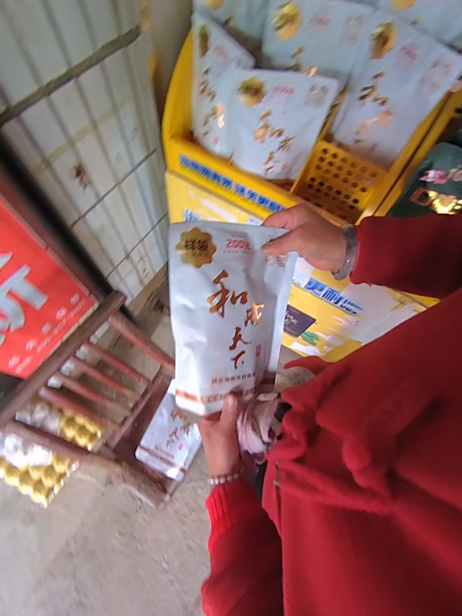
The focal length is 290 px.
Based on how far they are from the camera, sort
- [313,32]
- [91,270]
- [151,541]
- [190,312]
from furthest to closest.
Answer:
[151,541] → [91,270] → [313,32] → [190,312]

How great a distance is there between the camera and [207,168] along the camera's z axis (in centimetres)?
66.1

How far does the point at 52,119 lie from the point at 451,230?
2.259ft

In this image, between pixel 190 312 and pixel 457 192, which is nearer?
pixel 190 312

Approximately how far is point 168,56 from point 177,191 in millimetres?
289

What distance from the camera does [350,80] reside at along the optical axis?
20.84 inches

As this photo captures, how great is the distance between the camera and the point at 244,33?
54.9 cm

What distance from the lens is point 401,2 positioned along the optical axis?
0.460m

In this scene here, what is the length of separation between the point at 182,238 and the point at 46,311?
64.5 centimetres

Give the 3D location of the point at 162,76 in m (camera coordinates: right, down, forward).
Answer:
(-0.143, -0.483, 0.596)

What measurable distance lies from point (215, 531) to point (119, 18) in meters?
0.858

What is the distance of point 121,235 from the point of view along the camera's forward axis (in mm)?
893

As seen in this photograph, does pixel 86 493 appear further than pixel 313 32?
Yes

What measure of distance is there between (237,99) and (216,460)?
22.99 inches

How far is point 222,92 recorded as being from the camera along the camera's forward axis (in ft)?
1.733

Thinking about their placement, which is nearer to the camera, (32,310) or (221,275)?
(221,275)

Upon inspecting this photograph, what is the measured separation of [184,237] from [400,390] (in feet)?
0.875

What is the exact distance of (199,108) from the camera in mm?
600

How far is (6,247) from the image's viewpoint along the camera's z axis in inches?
23.69

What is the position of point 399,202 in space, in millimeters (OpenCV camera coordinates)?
(312, -195, 529)

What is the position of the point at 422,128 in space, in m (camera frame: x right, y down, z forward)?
(0.329, -0.309, 0.492)

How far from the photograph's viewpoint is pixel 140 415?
0.903m

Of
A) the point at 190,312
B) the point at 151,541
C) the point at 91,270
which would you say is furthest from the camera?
the point at 151,541
